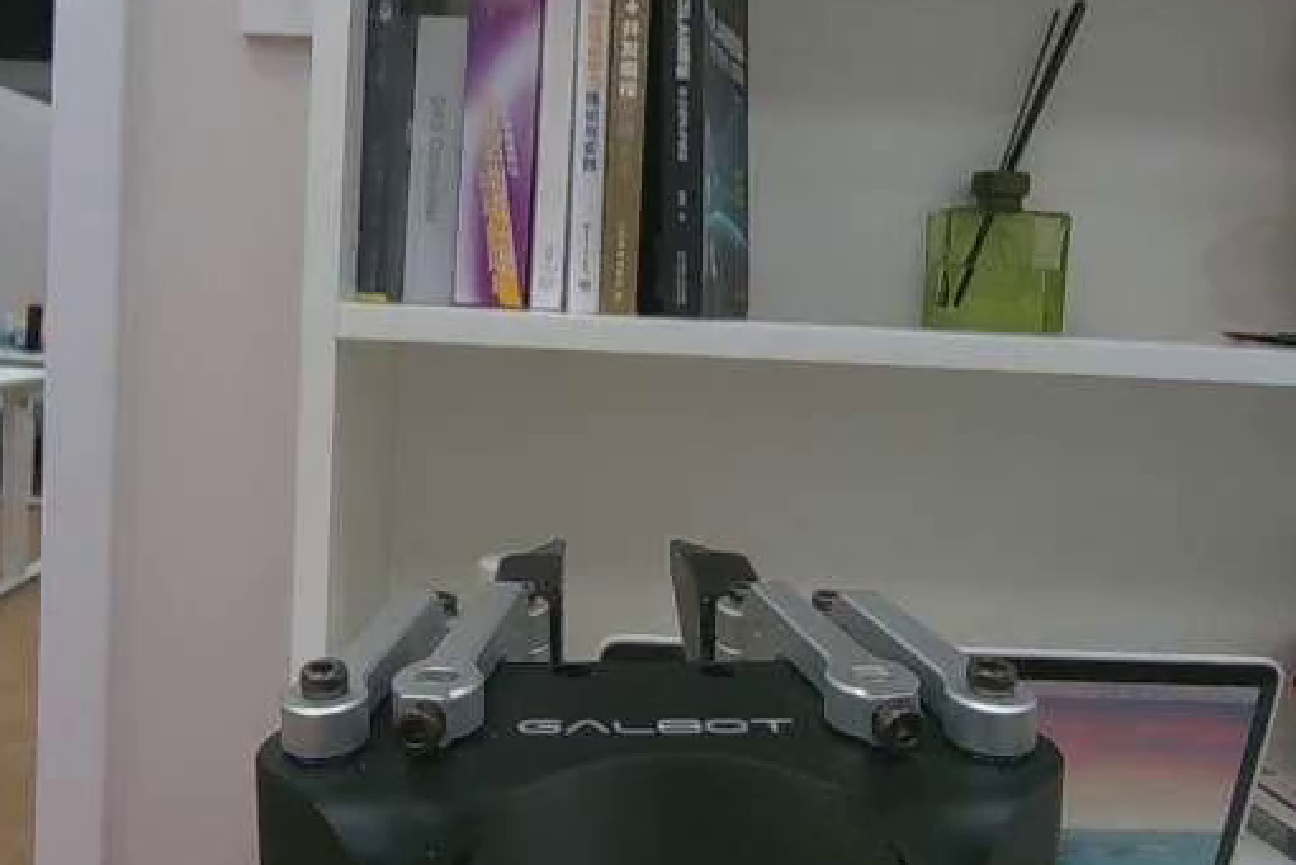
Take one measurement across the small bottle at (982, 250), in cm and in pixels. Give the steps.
Physical span ≈ 9.9 cm
Edges: (926, 246), (1065, 256)
Span in pixels = √((1065 - 926)² + (256 - 246)²) = 139 px
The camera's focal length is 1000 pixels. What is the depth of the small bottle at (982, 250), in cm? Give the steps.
Distance from the camera = focal length × physical span / span in pixels = 1000 × 9.9 / 139 = 71.2 cm
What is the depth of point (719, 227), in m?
0.647
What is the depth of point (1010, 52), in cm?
75.0
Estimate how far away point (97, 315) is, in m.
0.738
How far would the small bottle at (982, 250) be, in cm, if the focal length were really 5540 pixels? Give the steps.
Distance from the camera = focal length × physical span / span in pixels = 5540 × 9.9 / 139 = 394.6 cm
